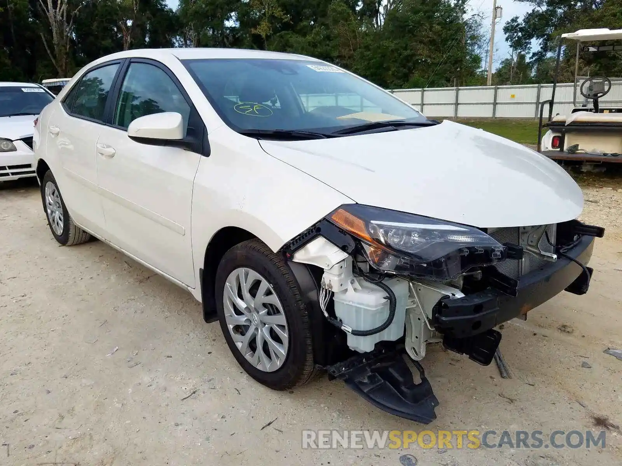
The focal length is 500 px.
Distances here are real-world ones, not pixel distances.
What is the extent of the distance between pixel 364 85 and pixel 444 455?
2.59m

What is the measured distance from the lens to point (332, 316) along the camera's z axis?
2164 millimetres

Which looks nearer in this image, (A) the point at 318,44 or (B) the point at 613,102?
(B) the point at 613,102

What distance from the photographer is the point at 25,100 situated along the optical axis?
834cm

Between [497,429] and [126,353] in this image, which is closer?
[497,429]

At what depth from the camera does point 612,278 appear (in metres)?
3.98

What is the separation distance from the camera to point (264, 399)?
254 cm

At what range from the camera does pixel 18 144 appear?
7.08 m

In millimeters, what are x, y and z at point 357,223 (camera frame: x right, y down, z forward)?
(189, -40, 2002)

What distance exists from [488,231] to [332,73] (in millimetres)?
1913

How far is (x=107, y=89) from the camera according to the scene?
12.0 feet

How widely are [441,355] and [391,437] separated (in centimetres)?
78

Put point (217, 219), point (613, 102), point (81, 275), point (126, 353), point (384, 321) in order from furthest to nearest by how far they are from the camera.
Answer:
point (613, 102) > point (81, 275) > point (126, 353) > point (217, 219) > point (384, 321)

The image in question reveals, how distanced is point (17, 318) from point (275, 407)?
2.07m

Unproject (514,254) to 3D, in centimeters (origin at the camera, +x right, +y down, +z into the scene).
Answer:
(86, 9, 210)

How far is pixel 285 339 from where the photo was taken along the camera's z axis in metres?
2.33

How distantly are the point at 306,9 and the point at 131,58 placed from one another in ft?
139

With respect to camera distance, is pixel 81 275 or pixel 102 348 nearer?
pixel 102 348

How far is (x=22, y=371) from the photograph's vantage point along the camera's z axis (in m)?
2.79

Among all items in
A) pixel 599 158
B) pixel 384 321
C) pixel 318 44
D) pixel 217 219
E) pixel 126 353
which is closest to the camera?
pixel 384 321

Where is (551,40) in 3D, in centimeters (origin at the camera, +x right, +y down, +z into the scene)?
(1526, -1222, 3156)

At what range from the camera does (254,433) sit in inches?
91.0

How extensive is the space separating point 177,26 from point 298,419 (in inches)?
1905
